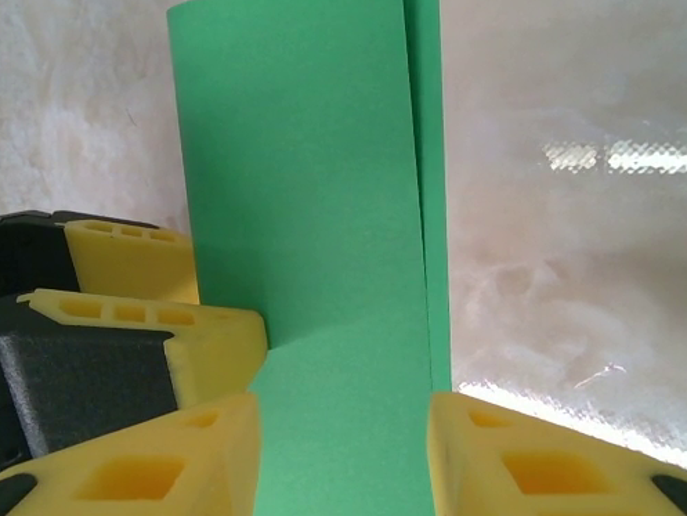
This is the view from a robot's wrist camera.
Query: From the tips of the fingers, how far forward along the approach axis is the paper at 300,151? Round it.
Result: 3 inches
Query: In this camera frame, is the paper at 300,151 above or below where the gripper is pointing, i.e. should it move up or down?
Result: up
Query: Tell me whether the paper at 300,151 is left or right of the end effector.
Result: left
